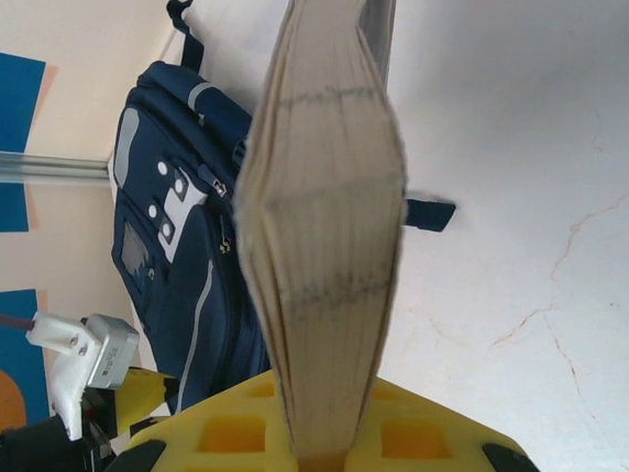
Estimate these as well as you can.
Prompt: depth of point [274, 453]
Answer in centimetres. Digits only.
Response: 6.0

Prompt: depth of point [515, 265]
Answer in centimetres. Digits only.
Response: 24.7

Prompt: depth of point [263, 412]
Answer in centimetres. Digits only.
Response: 7.2

